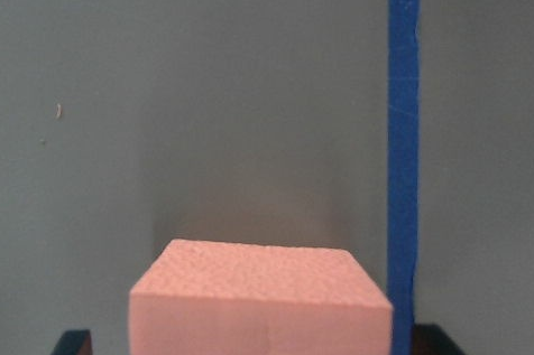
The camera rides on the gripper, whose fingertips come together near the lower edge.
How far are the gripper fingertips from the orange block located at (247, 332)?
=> 1.8 inches
